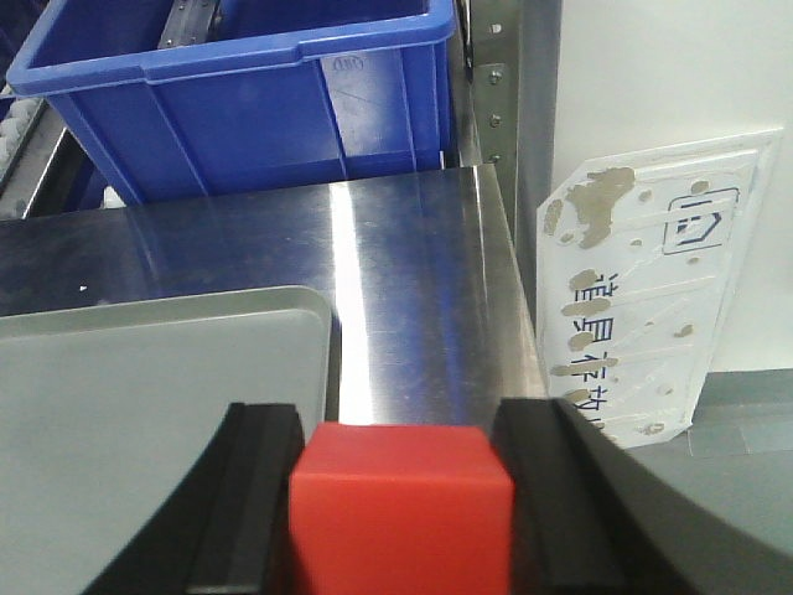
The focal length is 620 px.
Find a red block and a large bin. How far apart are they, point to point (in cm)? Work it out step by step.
Red block: pixel (400, 508), depth ≈ 9.0 cm
Large bin: pixel (312, 92), depth ≈ 50.2 cm
Offset across the image ≈ 19.5 cm
Depth offset = 50.2 - 9.0 = 41.2 cm
Straight-line distance = √(offset across the image² + depth offset²) = √(19.5² + 41.2²) = 45.6 cm
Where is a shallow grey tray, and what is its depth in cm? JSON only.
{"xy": [117, 393], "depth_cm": 41.7}
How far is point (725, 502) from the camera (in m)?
1.107
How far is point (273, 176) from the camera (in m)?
0.572
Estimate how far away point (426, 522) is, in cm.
9.0
